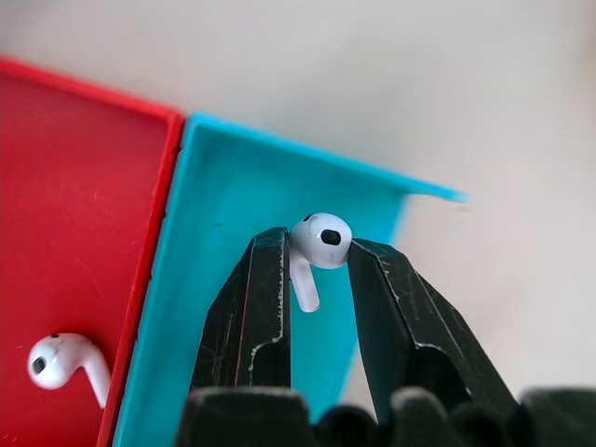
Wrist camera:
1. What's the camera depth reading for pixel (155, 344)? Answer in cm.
about 12 centimeters
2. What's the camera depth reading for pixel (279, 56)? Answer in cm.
about 11 centimeters
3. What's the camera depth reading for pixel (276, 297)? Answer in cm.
about 7 centimeters
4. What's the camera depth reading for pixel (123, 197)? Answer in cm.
about 10 centimeters
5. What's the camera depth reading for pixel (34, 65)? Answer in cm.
about 9 centimeters
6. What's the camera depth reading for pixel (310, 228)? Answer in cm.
about 9 centimeters
